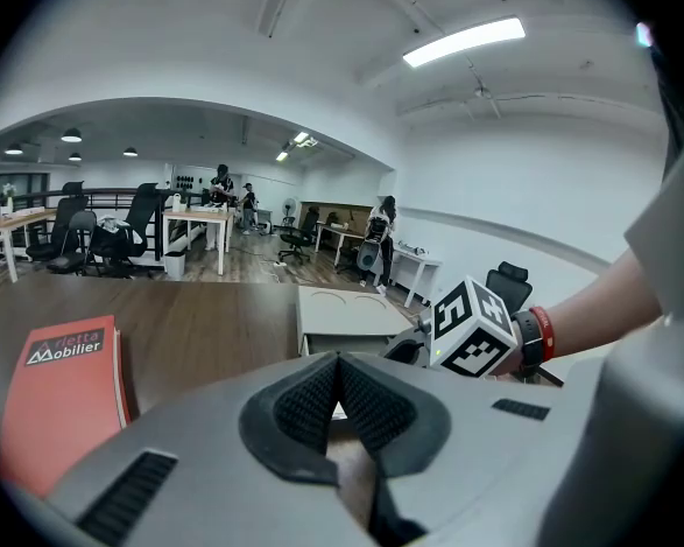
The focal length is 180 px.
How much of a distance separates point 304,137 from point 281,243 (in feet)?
8.62

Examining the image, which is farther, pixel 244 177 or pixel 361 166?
pixel 244 177

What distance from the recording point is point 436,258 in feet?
8.23

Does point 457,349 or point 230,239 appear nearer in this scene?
point 457,349

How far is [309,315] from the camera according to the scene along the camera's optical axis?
31.8 centimetres

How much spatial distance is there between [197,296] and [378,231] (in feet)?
7.79

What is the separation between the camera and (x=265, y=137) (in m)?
4.12

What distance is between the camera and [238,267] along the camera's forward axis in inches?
90.06

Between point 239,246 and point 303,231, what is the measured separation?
4.632 ft

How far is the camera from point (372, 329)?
32.5 centimetres

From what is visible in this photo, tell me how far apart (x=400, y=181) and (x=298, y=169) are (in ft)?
11.63

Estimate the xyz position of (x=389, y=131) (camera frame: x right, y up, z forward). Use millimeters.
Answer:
(822, 2362, 2399)

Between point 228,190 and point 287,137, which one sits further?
point 287,137

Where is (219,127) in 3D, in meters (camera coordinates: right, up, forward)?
(-3.434, 4.137, 3.424)

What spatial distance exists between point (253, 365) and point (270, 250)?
3622 mm

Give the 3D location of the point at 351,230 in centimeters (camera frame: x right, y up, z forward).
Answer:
(23.0, 104.6, 417.9)

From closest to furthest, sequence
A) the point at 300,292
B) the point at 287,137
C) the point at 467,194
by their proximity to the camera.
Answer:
the point at 300,292
the point at 467,194
the point at 287,137

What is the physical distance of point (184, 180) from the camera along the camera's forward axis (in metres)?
4.16

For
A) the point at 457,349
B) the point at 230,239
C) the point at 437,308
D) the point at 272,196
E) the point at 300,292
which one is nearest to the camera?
the point at 457,349

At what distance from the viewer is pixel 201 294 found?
13.91 inches

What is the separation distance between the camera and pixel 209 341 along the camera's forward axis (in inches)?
9.62

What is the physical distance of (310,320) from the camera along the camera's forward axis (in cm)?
30.4

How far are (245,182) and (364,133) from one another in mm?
3897
